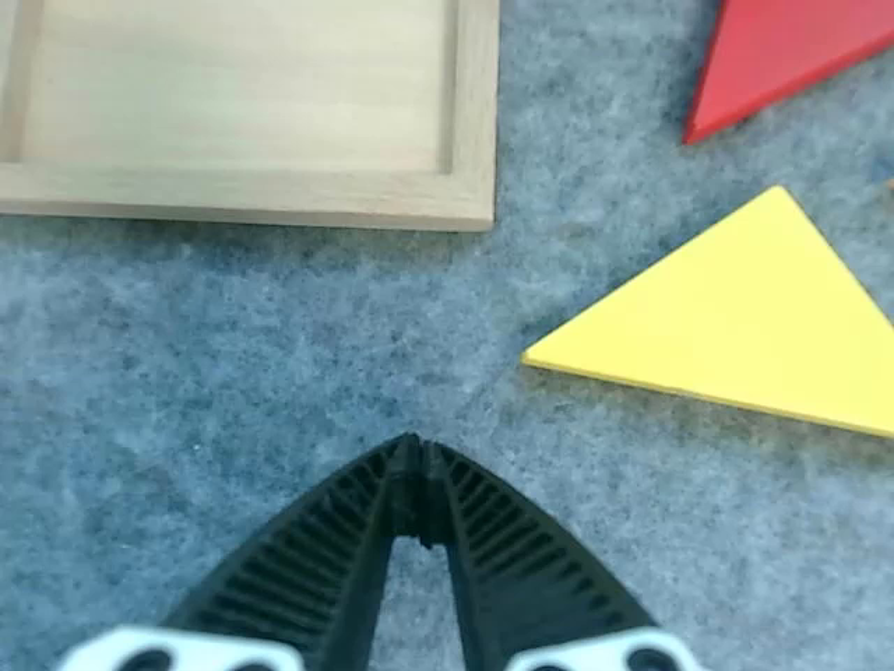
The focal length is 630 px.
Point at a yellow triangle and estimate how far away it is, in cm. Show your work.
Location: (732, 326)
Edges: (706, 400), (746, 203)
Size in pixels = √((746 − 706)² + (400 − 203)²) = 201 px
Real size ≈ 4.5 cm
Distance = focal length × real size ÷ size in pixels = 630 × 4.5 ÷ 201 = 14.1 cm
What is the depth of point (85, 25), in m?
0.154
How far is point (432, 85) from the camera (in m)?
0.150
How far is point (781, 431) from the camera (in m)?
0.142
